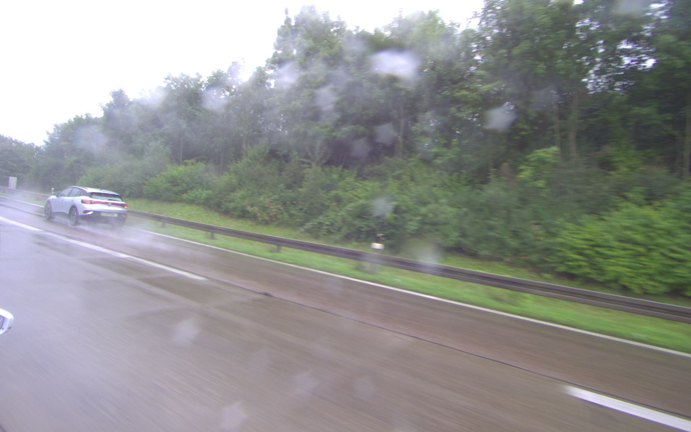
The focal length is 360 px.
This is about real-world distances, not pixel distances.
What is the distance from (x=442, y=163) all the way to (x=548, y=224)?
896 centimetres

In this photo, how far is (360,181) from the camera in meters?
21.4

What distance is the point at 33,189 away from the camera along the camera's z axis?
45.7 metres

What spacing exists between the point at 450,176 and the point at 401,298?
35.8ft

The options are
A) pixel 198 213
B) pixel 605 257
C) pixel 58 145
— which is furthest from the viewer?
pixel 58 145

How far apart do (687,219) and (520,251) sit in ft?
15.5

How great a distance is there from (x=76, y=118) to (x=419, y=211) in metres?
44.1

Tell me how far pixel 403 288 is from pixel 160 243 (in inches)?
320

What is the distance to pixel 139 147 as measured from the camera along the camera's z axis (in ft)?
116

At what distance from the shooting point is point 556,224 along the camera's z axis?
12816 millimetres

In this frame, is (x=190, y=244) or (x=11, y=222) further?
(x=11, y=222)

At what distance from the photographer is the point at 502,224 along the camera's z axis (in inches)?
537

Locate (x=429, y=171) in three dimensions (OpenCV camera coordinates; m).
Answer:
(4.21, -2.67, 18.15)

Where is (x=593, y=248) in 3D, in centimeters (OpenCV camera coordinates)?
(833, 75, 1199)

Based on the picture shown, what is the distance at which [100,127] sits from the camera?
38.1 m

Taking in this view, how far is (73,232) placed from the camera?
41.6 ft

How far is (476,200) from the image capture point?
50.2ft

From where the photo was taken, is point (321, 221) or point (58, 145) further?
point (58, 145)

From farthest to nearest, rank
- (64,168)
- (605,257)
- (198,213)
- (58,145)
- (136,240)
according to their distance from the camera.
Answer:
(58,145)
(64,168)
(198,213)
(136,240)
(605,257)

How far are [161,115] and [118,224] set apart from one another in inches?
1093

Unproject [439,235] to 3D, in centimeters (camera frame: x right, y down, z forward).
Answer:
(373, 37, 1425)

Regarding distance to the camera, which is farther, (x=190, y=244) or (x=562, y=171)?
(x=562, y=171)

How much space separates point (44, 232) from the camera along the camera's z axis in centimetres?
1210
